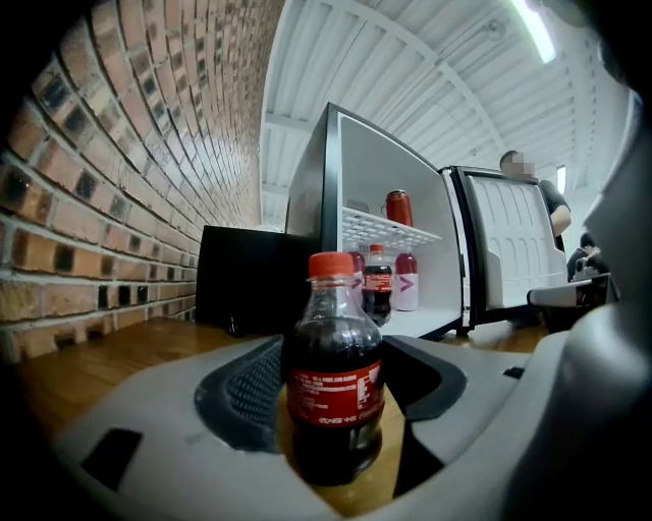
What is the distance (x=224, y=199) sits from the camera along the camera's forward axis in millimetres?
869

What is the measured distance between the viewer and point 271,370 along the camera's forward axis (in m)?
0.081

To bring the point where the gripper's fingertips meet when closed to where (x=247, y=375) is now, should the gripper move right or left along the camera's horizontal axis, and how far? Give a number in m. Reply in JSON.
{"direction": "left", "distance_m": 0.047}

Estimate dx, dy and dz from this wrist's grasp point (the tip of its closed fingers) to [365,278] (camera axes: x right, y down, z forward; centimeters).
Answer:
(6.4, -1.6, 18.1)

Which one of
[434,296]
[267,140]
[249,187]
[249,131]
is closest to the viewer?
[434,296]

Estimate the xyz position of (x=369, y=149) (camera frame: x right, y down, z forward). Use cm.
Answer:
(9.8, -26.2, 31.3)

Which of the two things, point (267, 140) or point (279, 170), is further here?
point (279, 170)

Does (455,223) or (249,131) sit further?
(249,131)

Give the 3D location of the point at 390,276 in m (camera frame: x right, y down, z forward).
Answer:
(0.121, 0.033, 0.283)

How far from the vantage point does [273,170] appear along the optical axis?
2397mm

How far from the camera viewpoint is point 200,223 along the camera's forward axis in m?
0.595

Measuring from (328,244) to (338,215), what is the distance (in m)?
0.044

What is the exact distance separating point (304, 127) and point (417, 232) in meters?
2.117

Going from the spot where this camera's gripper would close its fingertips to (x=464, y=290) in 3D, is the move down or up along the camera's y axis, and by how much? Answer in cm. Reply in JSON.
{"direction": "down", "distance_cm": 3.0}

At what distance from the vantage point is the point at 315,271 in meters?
0.104

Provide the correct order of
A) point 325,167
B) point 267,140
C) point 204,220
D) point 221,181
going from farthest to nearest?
point 267,140, point 221,181, point 204,220, point 325,167

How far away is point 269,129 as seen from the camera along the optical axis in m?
1.580

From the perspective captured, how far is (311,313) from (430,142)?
2789mm

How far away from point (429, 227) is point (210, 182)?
3.163 feet

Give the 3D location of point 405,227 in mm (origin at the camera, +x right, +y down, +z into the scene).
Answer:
(171, -70, 313)

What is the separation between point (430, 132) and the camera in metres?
1.505

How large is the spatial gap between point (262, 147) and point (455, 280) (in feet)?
7.332

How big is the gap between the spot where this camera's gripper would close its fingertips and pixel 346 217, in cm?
21.0

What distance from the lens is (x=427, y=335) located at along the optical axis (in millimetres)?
242

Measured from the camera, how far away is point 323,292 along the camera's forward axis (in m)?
0.101

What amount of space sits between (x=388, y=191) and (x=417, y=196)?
10.4cm

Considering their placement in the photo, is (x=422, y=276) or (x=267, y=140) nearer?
(x=422, y=276)
